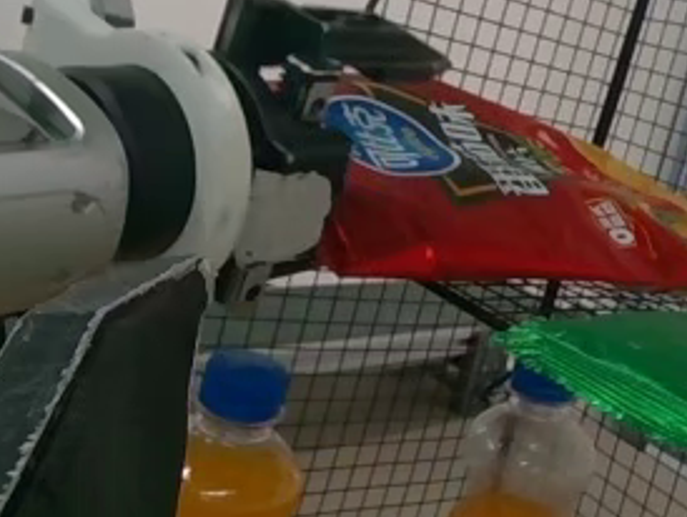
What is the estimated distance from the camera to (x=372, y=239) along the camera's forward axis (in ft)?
0.934

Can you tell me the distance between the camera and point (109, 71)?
9.23 inches

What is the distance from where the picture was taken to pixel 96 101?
224 mm

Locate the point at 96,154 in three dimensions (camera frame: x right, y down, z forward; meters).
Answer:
(-0.052, -0.023, 0.217)

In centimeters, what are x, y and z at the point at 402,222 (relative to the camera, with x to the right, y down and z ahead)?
(1.8, -1.1, 28.8)

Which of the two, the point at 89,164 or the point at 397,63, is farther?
the point at 397,63

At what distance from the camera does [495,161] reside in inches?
12.44

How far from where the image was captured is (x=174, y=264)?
0.094m

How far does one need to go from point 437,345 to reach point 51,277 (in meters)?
0.512

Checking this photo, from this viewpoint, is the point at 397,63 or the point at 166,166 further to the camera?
the point at 397,63

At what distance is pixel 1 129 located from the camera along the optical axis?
20.1 centimetres

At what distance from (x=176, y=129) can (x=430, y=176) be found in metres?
0.092

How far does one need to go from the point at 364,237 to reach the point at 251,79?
5.7cm

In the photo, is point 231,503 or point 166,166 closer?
point 166,166

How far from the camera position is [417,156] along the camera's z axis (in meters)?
0.301

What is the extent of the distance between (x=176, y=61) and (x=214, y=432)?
0.142 metres

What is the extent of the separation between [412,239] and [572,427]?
16.1cm

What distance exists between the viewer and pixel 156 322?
87 millimetres

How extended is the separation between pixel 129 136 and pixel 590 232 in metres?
0.158

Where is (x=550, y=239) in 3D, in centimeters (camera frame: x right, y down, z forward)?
(6.5, -0.6, 30.6)

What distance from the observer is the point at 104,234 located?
0.731 ft
